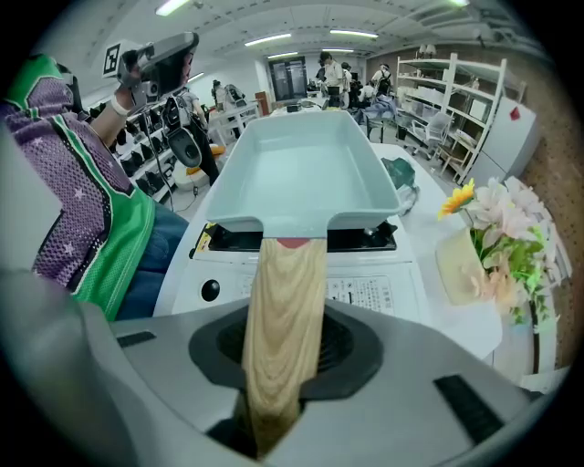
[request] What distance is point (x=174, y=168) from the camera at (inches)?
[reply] about 80.9in
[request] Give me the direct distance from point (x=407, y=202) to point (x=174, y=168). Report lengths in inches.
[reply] about 126.6in
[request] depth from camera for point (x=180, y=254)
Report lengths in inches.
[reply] about 10.3in
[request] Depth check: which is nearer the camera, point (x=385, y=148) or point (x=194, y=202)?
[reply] point (x=385, y=148)
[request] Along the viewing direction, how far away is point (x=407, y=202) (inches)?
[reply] about 8.6in
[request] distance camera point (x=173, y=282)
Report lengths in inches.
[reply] about 8.9in
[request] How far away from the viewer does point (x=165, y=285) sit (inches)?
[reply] about 8.8in
